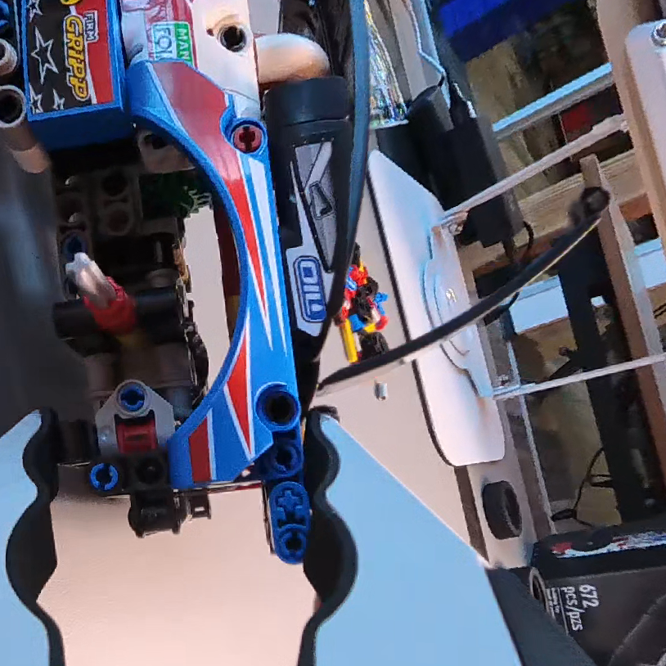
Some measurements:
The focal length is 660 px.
Next: point (163, 389) or point (408, 195), which is closer to the camera?
Answer: Looks like point (163, 389).
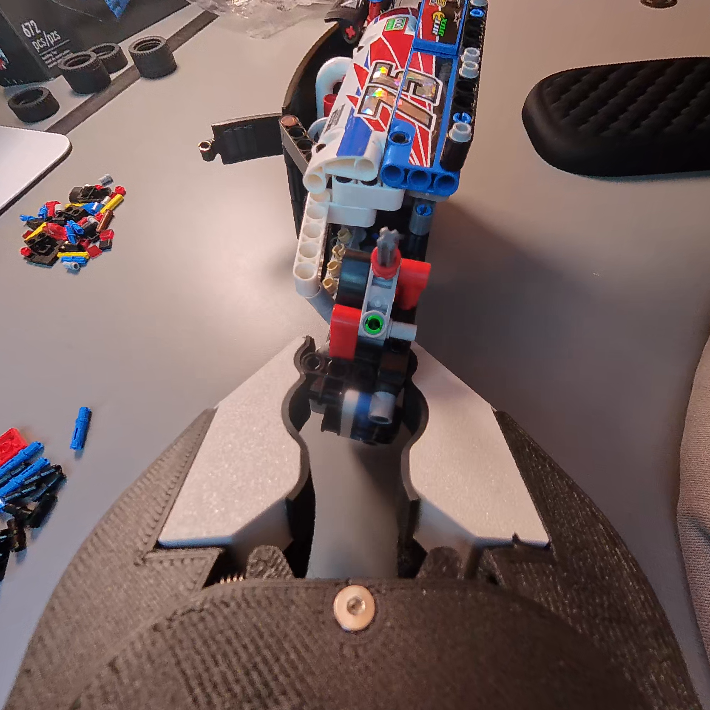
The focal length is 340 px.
Next: point (260, 302) or point (260, 509), which is closer to the camera?
Answer: Looks like point (260, 509).
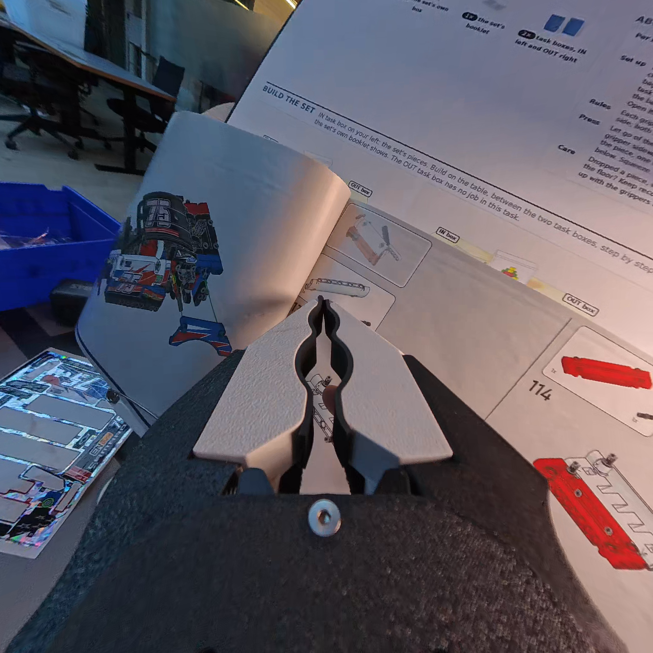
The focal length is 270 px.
Next: point (129, 314) or point (65, 419), which is closer to the camera?
Answer: Looks like point (129, 314).
